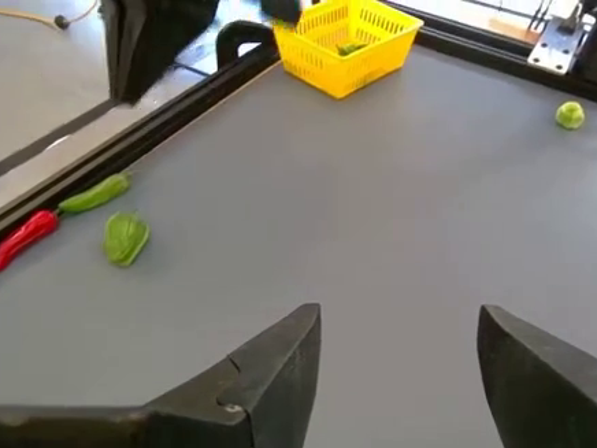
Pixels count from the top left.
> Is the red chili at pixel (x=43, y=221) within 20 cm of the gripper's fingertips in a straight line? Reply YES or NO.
NO
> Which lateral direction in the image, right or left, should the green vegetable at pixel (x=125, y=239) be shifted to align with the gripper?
right
